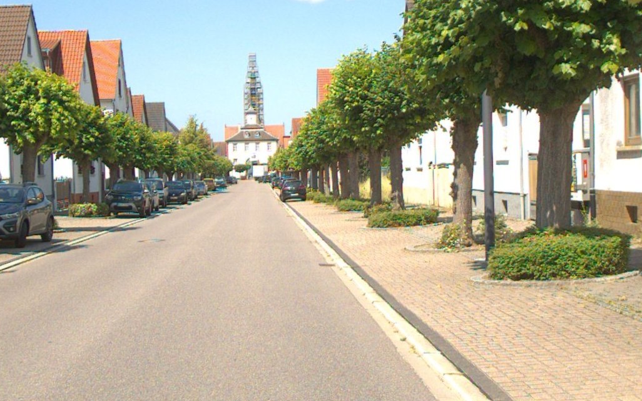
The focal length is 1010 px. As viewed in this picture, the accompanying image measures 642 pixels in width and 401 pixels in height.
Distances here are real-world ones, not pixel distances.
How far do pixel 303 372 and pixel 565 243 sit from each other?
6361mm

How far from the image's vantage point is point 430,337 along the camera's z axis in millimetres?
9739

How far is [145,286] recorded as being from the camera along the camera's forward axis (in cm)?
1443

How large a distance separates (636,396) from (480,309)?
4506 millimetres

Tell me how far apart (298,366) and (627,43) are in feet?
21.9

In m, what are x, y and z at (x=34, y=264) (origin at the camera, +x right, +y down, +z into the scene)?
(-5.61, 1.19, 19.60)

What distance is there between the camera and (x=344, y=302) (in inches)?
502

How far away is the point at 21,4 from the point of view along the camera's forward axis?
4723 cm

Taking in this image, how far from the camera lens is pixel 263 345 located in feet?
30.9

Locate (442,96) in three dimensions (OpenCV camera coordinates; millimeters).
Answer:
(2385, -1954, 19852)

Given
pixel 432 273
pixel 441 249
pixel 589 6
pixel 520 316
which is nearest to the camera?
pixel 520 316

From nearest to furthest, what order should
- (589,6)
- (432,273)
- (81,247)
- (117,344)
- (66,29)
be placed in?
(117,344) → (589,6) → (432,273) → (81,247) → (66,29)

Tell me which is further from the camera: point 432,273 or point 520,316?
point 432,273

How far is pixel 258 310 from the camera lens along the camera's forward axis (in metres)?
11.9

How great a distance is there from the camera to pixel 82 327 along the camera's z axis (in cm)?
1042

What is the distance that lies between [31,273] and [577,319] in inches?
414

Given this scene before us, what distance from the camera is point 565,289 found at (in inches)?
495

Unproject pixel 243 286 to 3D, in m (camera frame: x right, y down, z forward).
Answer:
(-1.11, 1.17, 14.50)

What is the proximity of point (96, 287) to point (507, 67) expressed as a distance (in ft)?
21.7

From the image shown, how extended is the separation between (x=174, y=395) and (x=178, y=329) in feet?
10.5

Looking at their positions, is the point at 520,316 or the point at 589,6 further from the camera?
the point at 589,6

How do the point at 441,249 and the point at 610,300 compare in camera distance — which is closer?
the point at 610,300

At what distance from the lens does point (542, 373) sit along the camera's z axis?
7.82m
